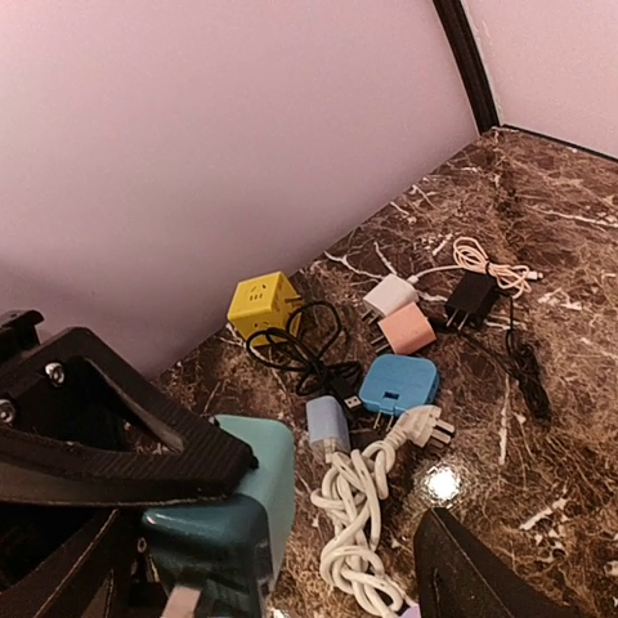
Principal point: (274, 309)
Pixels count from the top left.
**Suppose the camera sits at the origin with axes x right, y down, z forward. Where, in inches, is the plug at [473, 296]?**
(7.3, -0.5, 15.0)

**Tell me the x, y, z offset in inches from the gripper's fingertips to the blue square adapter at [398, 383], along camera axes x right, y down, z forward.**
(4.3, 0.5, 11.1)

